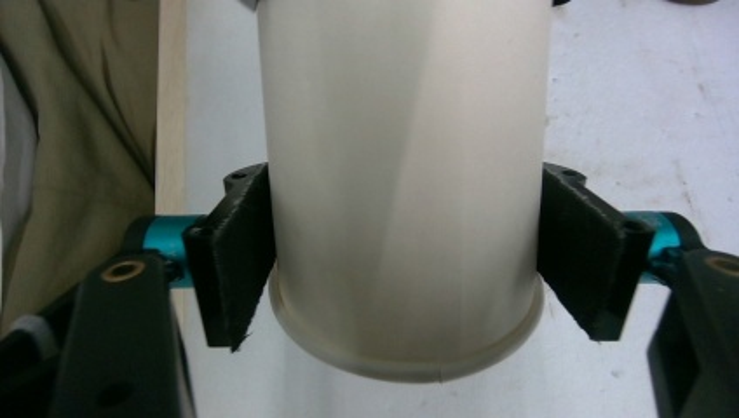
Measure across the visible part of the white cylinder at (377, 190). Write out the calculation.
Real size ≈ 6.1 cm
Edge pixels: (272, 190), (539, 190)
Size in the image = 539 - 272 = 267 px
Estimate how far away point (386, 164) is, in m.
0.071
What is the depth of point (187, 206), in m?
0.167
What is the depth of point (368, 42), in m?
0.066
